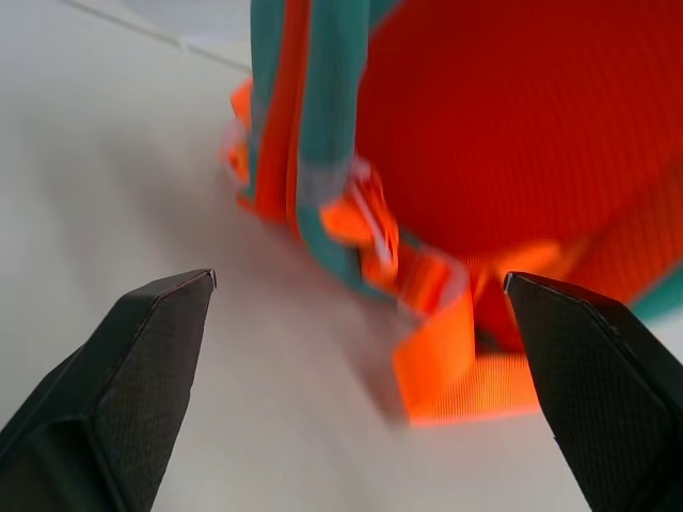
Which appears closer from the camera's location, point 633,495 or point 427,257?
point 633,495

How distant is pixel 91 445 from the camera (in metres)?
0.055

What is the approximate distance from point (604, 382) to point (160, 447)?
0.074 metres

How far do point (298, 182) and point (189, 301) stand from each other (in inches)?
3.12

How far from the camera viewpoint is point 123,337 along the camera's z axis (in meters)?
0.064

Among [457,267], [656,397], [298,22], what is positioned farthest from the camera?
[457,267]

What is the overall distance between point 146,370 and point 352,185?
0.108m

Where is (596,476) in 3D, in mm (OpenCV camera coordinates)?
(42, 36, 68)

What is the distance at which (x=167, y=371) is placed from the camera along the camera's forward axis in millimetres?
74

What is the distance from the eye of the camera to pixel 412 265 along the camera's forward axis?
7.48 inches

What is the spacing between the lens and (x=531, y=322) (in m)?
0.091

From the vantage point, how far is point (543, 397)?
0.085 m

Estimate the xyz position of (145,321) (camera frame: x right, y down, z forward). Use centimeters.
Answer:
(-3.0, 1.1, 6.7)

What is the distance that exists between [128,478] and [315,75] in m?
0.112

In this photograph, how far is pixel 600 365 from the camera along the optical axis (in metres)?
0.067

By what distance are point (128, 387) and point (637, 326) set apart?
0.080 meters

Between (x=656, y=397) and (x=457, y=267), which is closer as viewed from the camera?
(x=656, y=397)

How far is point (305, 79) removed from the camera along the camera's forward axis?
0.130m

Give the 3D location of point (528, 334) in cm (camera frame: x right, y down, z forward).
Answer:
(4.3, 1.8, 9.3)

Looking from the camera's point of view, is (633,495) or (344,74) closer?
(633,495)

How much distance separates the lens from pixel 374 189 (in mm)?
162

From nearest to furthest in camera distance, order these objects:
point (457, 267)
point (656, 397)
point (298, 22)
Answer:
1. point (656, 397)
2. point (298, 22)
3. point (457, 267)
